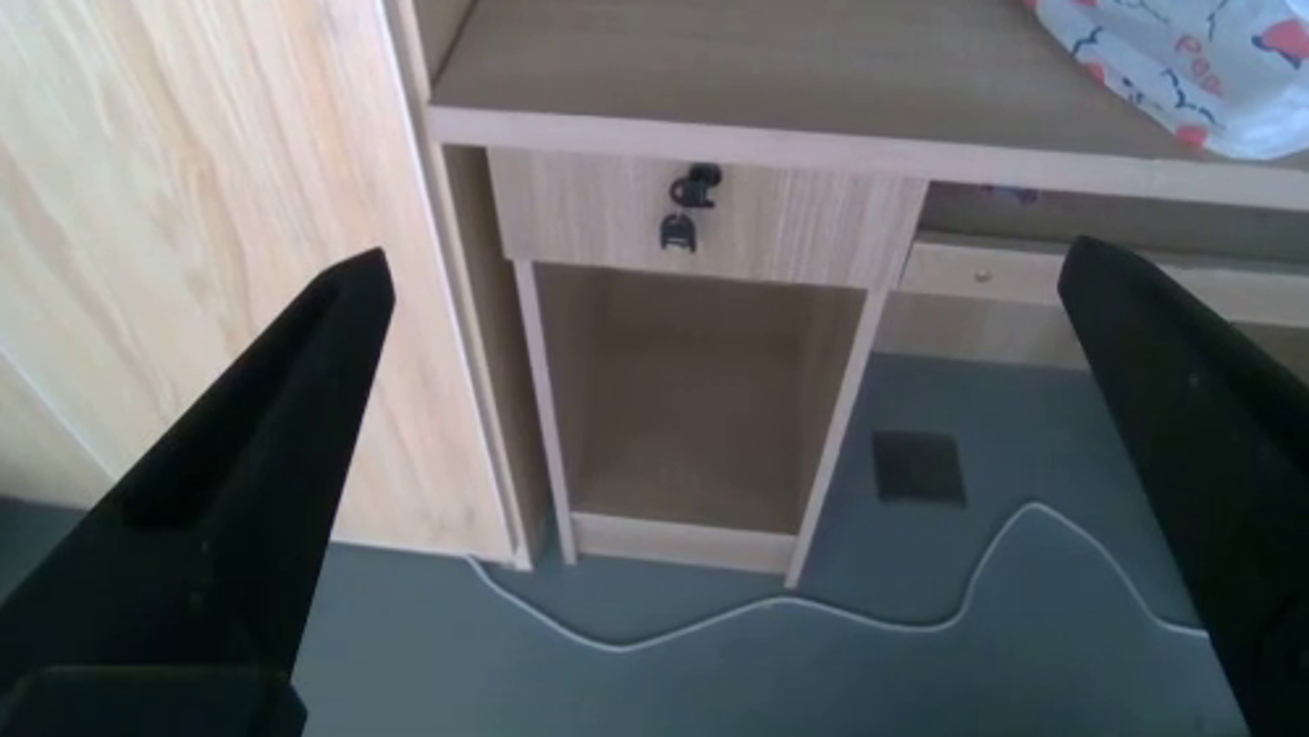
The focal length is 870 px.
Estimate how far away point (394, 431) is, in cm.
83.0
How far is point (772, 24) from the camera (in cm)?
61.5
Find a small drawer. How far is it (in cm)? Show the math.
Pixel: (796, 226)
Endpoints: (498, 204), (911, 235)
Size in the image = sqrt((911 - 498)^2 + (235 - 204)^2) = 414 px
Physical size: about 29.2 cm
Depth = focal length * physical size / size in the image = 870 * 29.2 / 414 = 61.4 cm
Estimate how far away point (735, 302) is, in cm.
118.1
